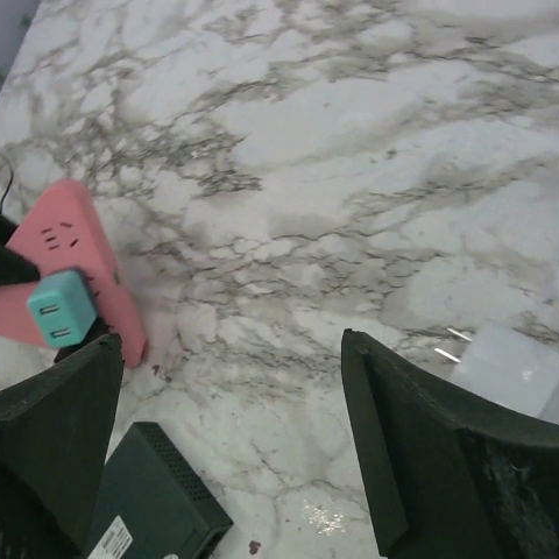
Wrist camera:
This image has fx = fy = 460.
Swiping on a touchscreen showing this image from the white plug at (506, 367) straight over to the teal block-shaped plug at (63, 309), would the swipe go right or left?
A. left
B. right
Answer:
A
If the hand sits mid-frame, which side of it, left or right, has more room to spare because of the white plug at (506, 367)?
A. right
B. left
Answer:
B
